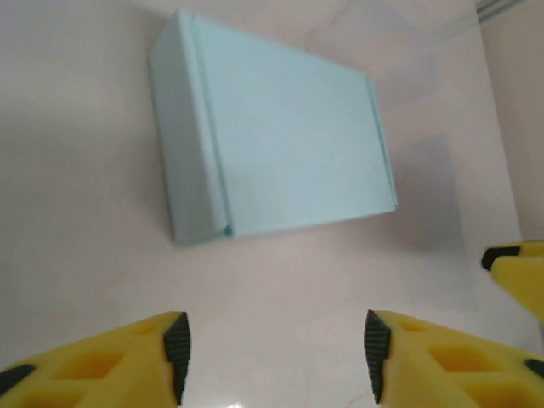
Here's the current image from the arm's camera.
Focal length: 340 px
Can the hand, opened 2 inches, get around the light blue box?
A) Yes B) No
B) No
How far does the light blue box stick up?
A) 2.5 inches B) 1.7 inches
B) 1.7 inches
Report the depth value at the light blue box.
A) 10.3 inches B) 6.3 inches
B) 6.3 inches
